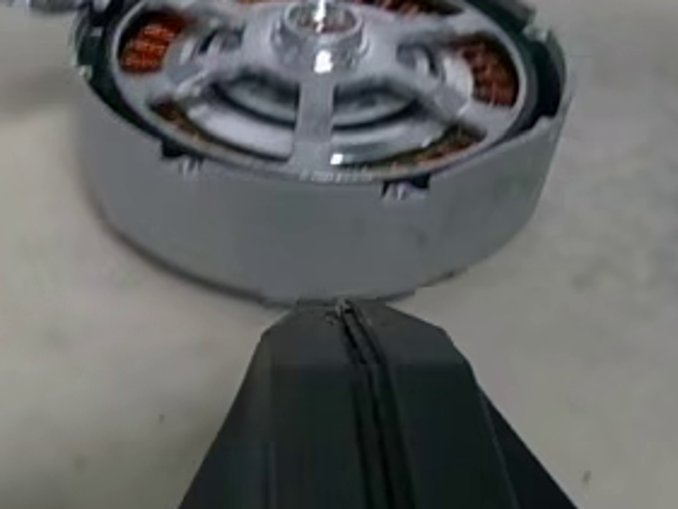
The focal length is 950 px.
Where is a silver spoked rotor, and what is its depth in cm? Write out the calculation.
Pixel: (305, 68)
Opposite edges: (112, 69), (532, 69)
Span in the image = 532 - 112 = 420 px
Actual span: about 7.9 cm
Distance from the camera = focal length * actual span / span in the image = 950 * 7.9 / 420 = 17.9 cm
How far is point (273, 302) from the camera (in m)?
0.164
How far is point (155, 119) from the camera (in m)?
0.164
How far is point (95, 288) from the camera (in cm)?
16.5
